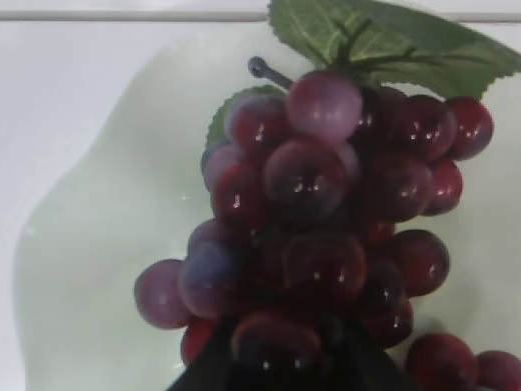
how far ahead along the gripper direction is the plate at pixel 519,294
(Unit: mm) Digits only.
83

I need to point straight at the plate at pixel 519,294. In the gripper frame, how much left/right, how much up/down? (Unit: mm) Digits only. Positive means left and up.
-97, -29

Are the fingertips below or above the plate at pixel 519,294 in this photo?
below

